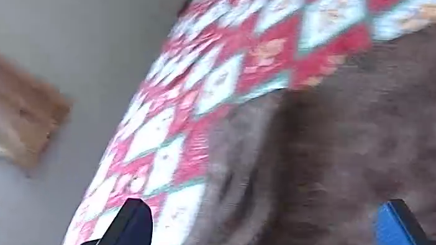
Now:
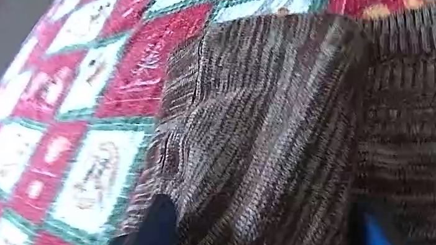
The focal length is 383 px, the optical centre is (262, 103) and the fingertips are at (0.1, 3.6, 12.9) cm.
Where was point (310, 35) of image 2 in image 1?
[267, 101]
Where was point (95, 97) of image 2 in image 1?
[171, 176]
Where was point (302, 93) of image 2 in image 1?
[259, 137]
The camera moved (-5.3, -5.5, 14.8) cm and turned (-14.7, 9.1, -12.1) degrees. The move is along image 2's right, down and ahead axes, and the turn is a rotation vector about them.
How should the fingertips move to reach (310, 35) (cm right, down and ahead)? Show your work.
Same point in image 1: (267, 101)
Lens distortion: small
Without the rotation = (267, 101) rotated by (14.7, -9.1, 12.1) degrees = (216, -5)
Shift in x = 216 − 310 = -94 px
Pixels from centre = 216 − 262 = -46 px
Depth = (focal length × move right − pixels from centre × move ahead) / shift = (383 × (-5.3) − (-46) × 14.8) / (-94) = (-2029.9 − (-680.8)) / (-94) = -1349.1 / (-94) = 14.4 cm
Right of the camera = (x − centre x) × depth / focal length = (310 − 262) × 14.4 / 383 = 1.8 cm
Down from the camera = (y − centre y) × depth / focal length = (35 − 103) × 14.4 / 383 = -2.6 cm
Offset = (right, down, depth) − fingertips = (1.8, -2.6, 14.4) − (0.1, 3.6, 12.9) = (1.7, -6.2, 1.5) cm
Would closing now pinch that exact spot? no
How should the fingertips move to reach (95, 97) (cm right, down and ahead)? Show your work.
Same point in image 1: (171, 176)
Lens distortion: too large to triangulate
Depth by eye ≈ 29.8 cm
Right of the camera ≈ -13.9 cm
Down from the camera ≈ -0.5 cm
Offset = (right, down, depth) − fingertips = (-13.9, -0.5, 29.8) − (0.1, 3.6, 12.9) = (-14.0, -4.1, 16.9) cm
Would closing now pinch that exact spot? no
